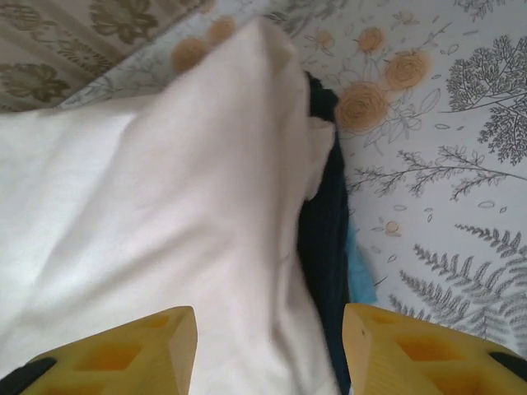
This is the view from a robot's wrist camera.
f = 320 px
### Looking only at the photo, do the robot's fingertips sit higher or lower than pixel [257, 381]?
The robot's fingertips are higher in the photo.

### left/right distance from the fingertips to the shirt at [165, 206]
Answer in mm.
For the shirt at [165, 206]: 51 mm to the left.

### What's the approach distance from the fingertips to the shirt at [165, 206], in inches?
Looks like 2.9 in.

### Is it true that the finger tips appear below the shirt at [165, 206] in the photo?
Yes.

